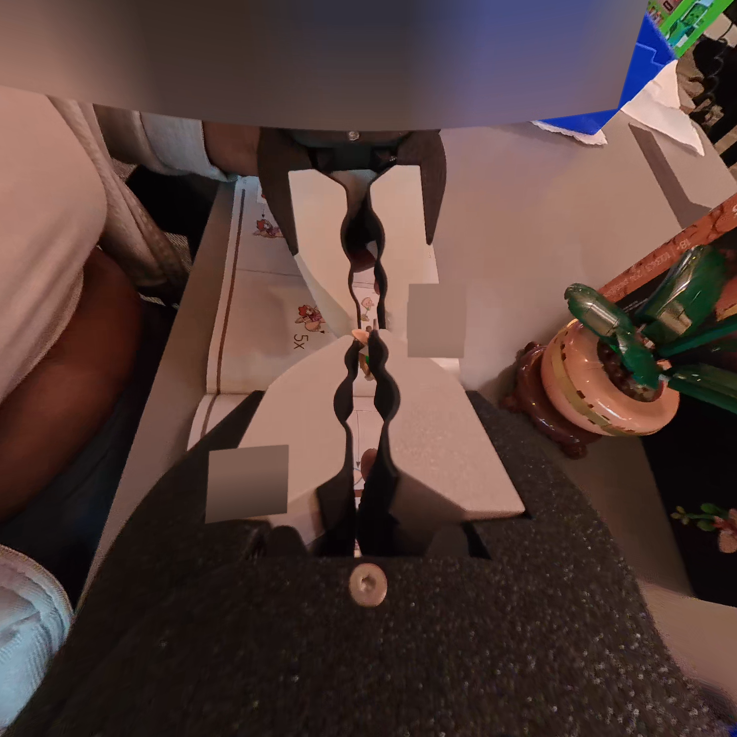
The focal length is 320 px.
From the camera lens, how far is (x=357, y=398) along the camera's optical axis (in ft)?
0.74

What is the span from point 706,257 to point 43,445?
1.341ft

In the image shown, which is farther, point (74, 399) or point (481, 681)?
point (74, 399)

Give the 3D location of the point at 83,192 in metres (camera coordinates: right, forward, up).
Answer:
(-0.165, 0.185, 0.102)

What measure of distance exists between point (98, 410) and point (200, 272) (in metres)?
0.11

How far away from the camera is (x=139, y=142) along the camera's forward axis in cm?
25.0

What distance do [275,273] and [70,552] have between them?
8.69 inches

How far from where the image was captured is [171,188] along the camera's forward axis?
12.33 inches

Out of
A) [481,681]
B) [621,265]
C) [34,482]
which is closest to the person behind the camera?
[481,681]

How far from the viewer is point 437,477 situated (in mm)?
70

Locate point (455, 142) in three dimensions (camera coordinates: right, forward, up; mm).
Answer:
(104, 383, 273)

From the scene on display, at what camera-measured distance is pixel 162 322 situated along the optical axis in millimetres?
268

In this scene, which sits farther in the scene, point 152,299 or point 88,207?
point 152,299

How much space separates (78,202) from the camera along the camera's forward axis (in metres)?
0.18

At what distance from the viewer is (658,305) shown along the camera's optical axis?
7.56 inches

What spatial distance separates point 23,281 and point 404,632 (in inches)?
8.55

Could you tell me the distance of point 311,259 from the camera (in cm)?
15.1

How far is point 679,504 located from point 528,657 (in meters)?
0.29

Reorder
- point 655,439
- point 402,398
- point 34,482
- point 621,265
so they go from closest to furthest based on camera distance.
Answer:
point 402,398 < point 34,482 < point 655,439 < point 621,265

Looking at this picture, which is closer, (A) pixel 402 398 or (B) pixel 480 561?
(B) pixel 480 561

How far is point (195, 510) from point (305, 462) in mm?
23

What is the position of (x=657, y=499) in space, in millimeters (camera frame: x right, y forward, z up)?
(225, 252, -102)

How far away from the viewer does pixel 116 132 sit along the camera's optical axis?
0.25 m
